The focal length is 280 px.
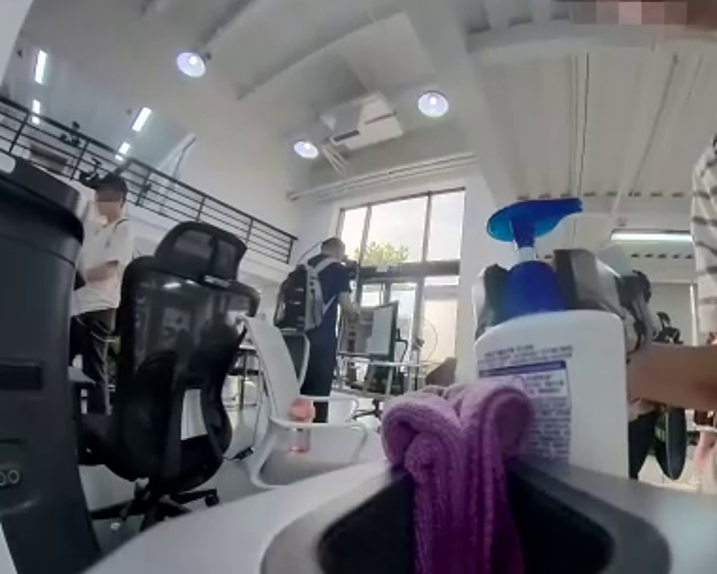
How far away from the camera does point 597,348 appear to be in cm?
7.1

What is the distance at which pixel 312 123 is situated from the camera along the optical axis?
234.27 inches

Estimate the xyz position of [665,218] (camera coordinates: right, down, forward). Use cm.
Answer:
(302.8, -84.1, 180.9)

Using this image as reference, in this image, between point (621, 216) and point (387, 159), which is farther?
point (387, 159)

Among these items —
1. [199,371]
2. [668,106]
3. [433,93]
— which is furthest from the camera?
[433,93]

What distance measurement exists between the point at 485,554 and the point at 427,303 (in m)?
5.347

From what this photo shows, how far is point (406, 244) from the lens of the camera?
5.775 metres

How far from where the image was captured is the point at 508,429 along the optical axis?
0.248 feet

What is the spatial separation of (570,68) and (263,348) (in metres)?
2.178

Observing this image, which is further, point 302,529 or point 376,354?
point 376,354

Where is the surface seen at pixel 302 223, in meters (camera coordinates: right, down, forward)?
(-1.417, -1.577, 7.409)

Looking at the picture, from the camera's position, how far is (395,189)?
19.957 feet

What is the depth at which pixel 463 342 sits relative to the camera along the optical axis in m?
4.319

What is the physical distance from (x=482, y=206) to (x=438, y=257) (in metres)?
1.254

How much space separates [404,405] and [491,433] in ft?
0.095

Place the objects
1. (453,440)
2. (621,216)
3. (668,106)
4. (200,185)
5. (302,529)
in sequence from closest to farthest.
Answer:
(302,529), (453,440), (668,106), (621,216), (200,185)

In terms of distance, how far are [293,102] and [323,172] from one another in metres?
1.824

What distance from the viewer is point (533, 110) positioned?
63.28 inches

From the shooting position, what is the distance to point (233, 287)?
99.0cm

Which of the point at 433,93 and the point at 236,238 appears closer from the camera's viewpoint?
the point at 236,238

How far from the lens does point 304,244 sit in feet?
23.524

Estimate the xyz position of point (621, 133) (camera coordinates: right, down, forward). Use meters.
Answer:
(1.858, -1.269, 1.430)

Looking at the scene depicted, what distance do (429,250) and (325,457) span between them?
194.13 inches
